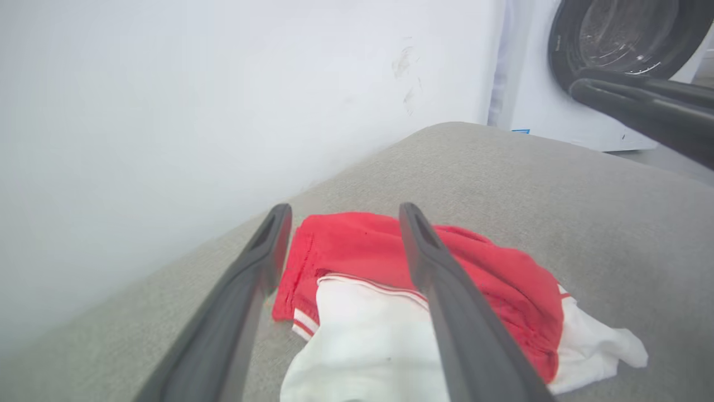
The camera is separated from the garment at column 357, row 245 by 251 mm.
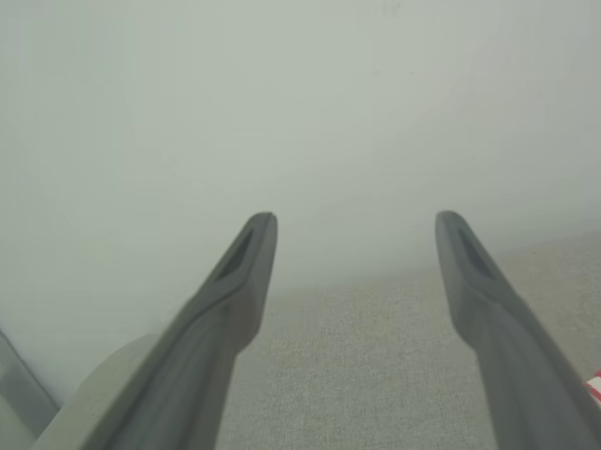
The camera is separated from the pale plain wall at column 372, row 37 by 455 mm.
